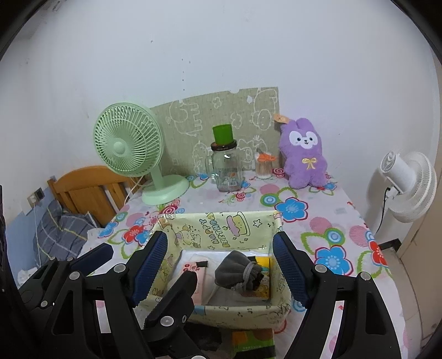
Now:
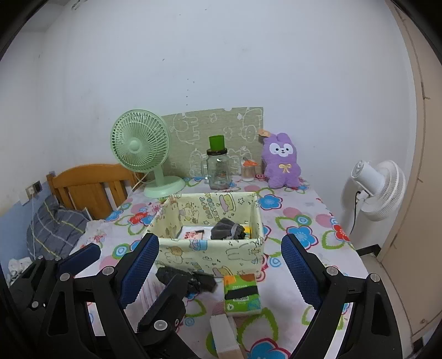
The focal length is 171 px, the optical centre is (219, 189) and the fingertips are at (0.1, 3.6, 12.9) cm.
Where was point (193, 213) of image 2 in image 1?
[194, 238]
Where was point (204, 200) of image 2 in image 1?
[205, 223]
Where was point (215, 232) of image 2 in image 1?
[221, 277]
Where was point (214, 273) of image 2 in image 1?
[220, 327]
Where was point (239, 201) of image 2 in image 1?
[255, 224]
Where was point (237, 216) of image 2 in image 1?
[252, 241]
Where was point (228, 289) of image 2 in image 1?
[237, 351]
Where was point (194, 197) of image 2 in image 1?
[192, 219]
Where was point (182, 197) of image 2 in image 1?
[176, 218]
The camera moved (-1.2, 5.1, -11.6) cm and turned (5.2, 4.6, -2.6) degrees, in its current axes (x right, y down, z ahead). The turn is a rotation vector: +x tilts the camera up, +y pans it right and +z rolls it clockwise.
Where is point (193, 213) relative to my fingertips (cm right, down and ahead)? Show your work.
Match in image 1: (194, 238)
Lens distortion: small
Corrected for the turn = (194, 238) rotated by (-5.2, -4.6, 2.6) degrees = (176, 255)
Shift in y = 255 - 213 = 42 px
Pixels from centre = 255 - 189 = 66 px
Depth = (focal length * move down - pixels from centre * move ahead) / shift = (171 * 5.1 - 66 * (-11.6)) / 42 = (872.1 - (-765.6)) / 42 = 1637.7 / 42 = 39.0 cm
Right of the camera: about -6.0 cm
Down from the camera: about 5.7 cm
Offset = (right, down, depth) - fingertips = (-6.0, 5.7, 39.0) - (0.1, 3.6, 12.9) = (-6.1, 2.1, 26.1) cm
Between the fingers? no
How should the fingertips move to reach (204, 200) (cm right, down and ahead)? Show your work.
Match in image 1: (205, 223)
Lens distortion: small
Corrected for the turn = (205, 223) rotated by (-5.2, -4.6, 2.6) degrees = (189, 239)
Shift in y = 239 - 200 = 39 px
Pixels from centre = 239 - 189 = 50 px
Depth = (focal length * move down - pixels from centre * move ahead) / shift = (171 * 5.1 - 50 * (-11.6)) / 39 = (872.1 - (-580)) / 39 = 1452.1 / 39 = 37.2 cm
Right of the camera: about -3.4 cm
Down from the camera: about 2.5 cm
Offset = (right, down, depth) - fingertips = (-3.4, 2.5, 37.2) - (0.1, 3.6, 12.9) = (-3.5, -1.1, 24.3) cm
Between the fingers? no
